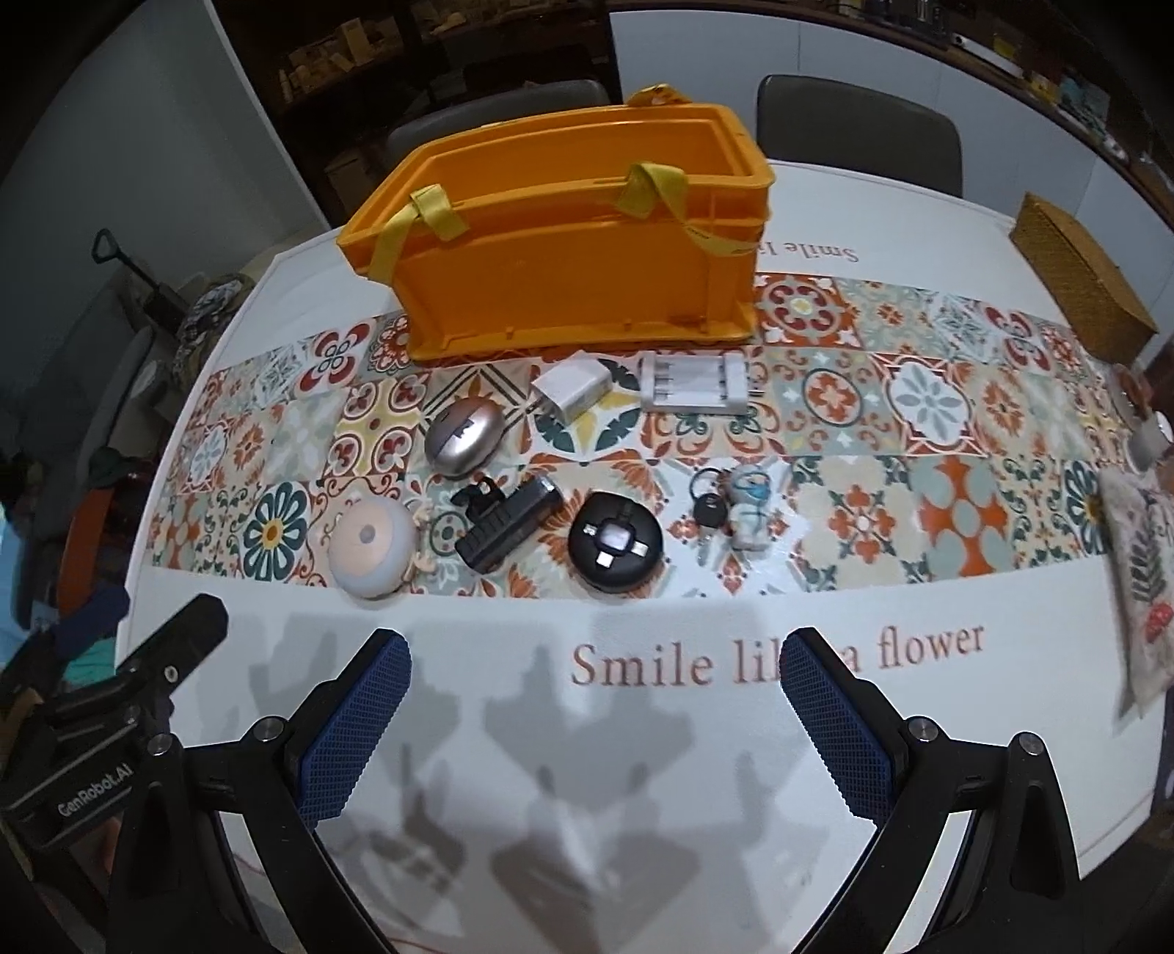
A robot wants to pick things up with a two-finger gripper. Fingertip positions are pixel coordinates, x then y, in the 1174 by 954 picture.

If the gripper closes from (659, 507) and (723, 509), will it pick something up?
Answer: No

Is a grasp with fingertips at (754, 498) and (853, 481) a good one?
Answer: No

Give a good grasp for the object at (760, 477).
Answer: [[688, 488], [798, 481]]

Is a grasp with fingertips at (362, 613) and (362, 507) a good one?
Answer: Yes

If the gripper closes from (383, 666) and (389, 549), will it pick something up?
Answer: No

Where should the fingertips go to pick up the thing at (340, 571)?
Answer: [[356, 608], [417, 497]]

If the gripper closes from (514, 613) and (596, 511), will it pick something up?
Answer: No

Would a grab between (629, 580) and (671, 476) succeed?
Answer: No

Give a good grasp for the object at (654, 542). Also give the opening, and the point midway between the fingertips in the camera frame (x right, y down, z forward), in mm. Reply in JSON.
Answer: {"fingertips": [[556, 569], [678, 531]], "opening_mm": 76, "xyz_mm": [14, 27, 268]}

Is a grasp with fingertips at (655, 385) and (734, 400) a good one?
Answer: No

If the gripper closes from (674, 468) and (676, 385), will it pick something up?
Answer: No

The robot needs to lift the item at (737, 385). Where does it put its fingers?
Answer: [[692, 351], [693, 425]]

